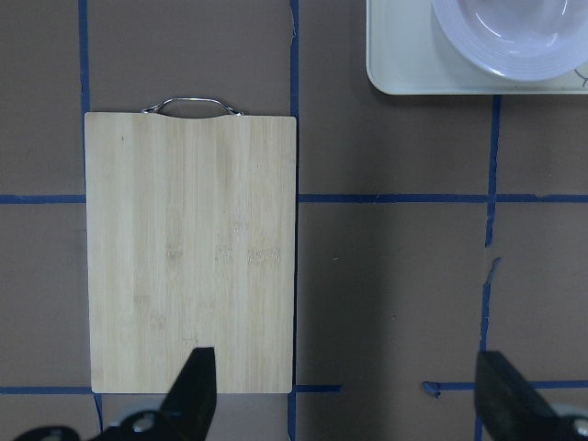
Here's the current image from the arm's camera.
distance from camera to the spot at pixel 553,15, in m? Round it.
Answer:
Estimated at 0.50 metres.
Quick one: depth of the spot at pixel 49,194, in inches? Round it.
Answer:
Roughly 20 inches.
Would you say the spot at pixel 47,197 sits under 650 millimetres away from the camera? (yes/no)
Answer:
Yes.
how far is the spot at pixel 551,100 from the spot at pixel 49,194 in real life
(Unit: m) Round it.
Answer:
Somewhere around 0.62 metres.
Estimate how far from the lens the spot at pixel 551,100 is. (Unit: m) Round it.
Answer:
0.51 metres, roughly.
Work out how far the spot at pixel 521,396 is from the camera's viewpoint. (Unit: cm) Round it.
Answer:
That's 12 centimetres.
